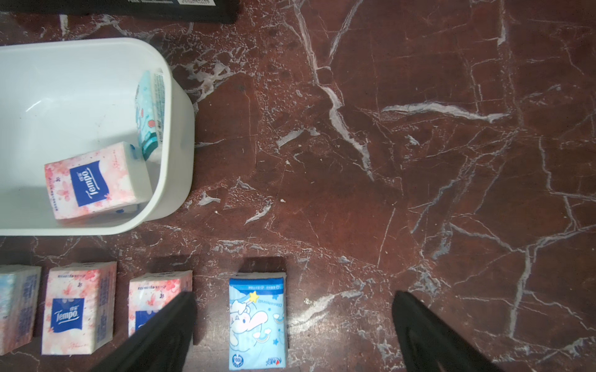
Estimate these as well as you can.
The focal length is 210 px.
Is the white storage box at 174,129 nearer to the point the photo was taken from than the spot at pixel 452,212?
=> yes
What's the range from the camera to the spot at pixel 96,265? Use a full sentence.
=> The spot at pixel 96,265 has a depth from the camera of 217 millimeters.
need distance the white storage box at 174,129 to the spot at pixel 452,212
Use a full sentence.
=> The direct distance between the white storage box at 174,129 and the spot at pixel 452,212 works out to 282 millimeters.
Between the pink packet at 93,183 and the spot at pixel 96,265, how far is it? Use a full sentence.
=> The actual distance between the spot at pixel 96,265 and the pink packet at 93,183 is close to 91 millimeters.
Which is closer to where the photo was taken from, the spot at pixel 510,29 or the pink packet at 93,183? Use a full sentence.
=> Comparing the spot at pixel 510,29 with the pink packet at 93,183, the nearer to the camera is the pink packet at 93,183.
How far into the scene is the spot at pixel 227,110, counting from the camera? Use a full sentence.
=> Seen from the camera, the spot at pixel 227,110 lies at a depth of 246 millimeters.
the depth at the spot at pixel 272,267? Use a full sentence.
=> The spot at pixel 272,267 appears at a camera distance of 224 millimeters.
